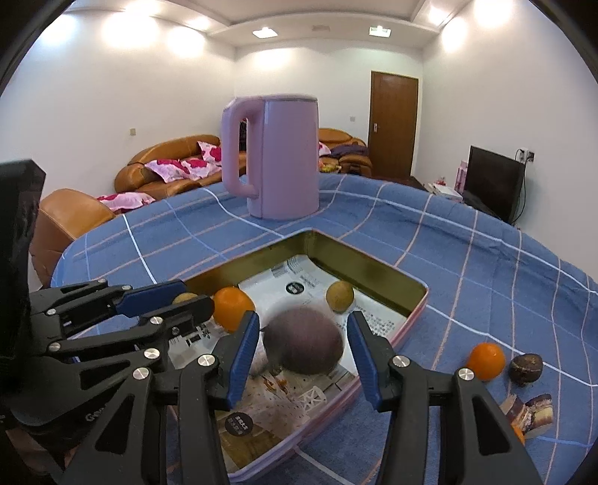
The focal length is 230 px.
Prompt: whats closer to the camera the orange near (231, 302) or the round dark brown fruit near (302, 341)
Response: The nearer to the camera, of the orange near (231, 302) and the round dark brown fruit near (302, 341), is the round dark brown fruit.

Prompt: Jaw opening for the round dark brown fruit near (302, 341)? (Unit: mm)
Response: The span of the round dark brown fruit near (302, 341) from edge to edge is 40 millimetres.

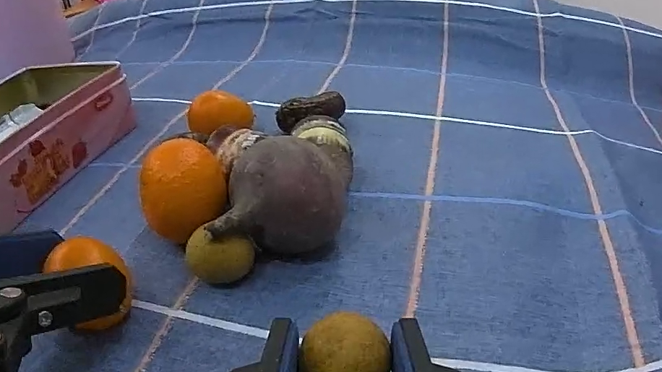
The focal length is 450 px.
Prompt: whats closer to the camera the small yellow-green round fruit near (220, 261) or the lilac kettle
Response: The nearer to the camera, of the small yellow-green round fruit near (220, 261) and the lilac kettle, is the small yellow-green round fruit.

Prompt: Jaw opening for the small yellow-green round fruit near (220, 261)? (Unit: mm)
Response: The span of the small yellow-green round fruit near (220, 261) from edge to edge is 27 millimetres.

